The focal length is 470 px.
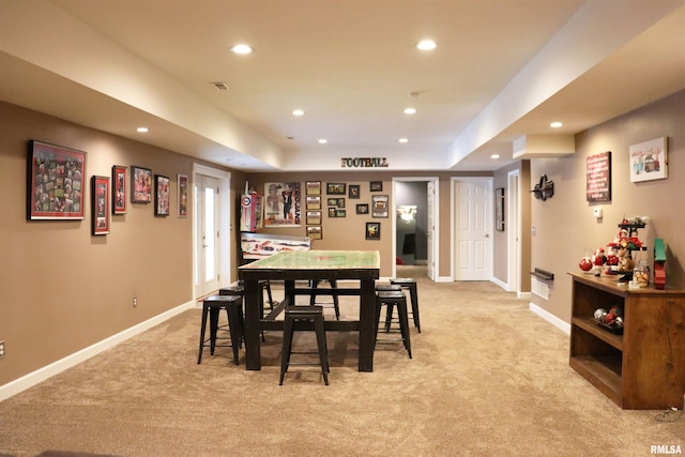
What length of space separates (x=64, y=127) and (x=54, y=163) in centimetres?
36

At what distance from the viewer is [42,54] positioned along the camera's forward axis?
2594 millimetres

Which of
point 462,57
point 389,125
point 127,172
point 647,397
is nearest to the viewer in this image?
point 647,397

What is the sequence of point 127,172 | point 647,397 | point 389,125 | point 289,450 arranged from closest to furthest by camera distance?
point 289,450, point 647,397, point 127,172, point 389,125

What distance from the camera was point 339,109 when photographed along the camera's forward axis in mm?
5469

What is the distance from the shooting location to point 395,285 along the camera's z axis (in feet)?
16.3

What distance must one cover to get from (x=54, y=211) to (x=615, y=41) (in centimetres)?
403

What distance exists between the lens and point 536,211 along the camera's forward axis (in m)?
6.05

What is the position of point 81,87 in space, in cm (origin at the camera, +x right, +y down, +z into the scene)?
(-165, -90, 301)

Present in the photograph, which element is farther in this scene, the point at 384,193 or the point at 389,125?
the point at 384,193

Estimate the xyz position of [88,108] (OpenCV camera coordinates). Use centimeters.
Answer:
(-192, -90, 358)

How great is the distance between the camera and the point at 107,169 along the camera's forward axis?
4.58 m

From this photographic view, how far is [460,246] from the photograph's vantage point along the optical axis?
30.1 feet

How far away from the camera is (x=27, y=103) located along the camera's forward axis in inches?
133

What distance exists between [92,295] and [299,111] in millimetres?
2937

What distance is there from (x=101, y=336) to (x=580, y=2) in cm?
463

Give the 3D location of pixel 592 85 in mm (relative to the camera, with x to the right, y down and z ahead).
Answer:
(1638, -940, 3111)

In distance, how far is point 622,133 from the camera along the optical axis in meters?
4.04

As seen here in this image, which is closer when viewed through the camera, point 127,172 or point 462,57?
point 462,57

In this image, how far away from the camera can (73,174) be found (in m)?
4.02

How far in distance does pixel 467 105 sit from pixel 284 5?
302cm

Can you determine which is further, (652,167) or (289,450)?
(652,167)

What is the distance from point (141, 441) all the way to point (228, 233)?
5629mm
